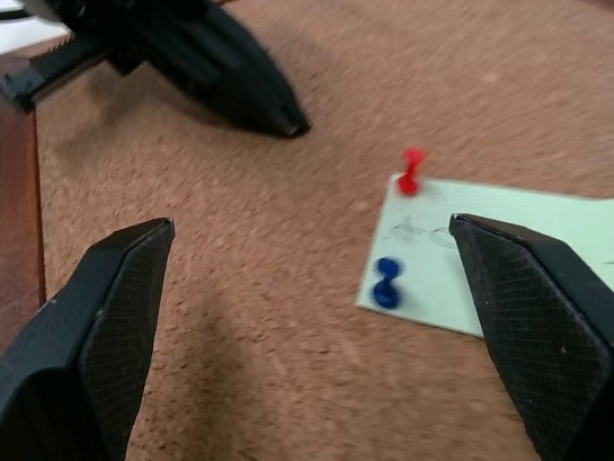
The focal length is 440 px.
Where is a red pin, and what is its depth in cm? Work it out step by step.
Location: (409, 175)
Endpoints: (406, 195), (414, 149)
Span in the image = √((414 − 406)² + (195 − 149)²) = 47 px
Actual span ≈ 1.5 cm
Depth = focal length × actual span / span in the image = 440 × 1.5 / 47 = 14.0 cm
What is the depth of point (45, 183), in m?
0.163
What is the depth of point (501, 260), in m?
0.085
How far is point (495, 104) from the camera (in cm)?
16.4
